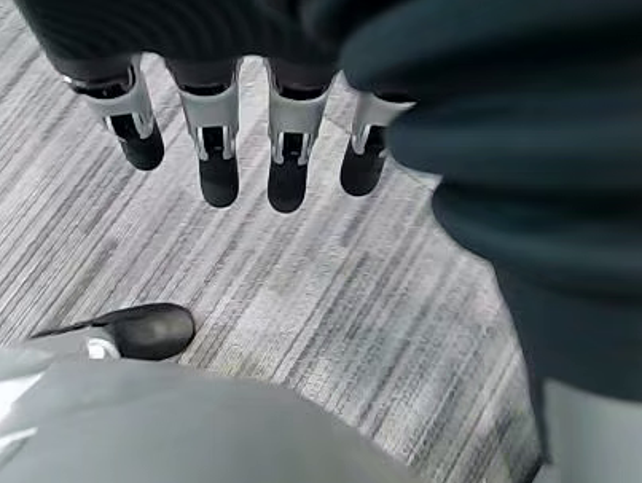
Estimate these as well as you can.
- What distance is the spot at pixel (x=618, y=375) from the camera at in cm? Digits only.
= 6.7
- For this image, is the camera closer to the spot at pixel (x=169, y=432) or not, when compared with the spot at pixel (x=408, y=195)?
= yes
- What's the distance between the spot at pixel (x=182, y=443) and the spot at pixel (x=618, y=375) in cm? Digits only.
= 15.0
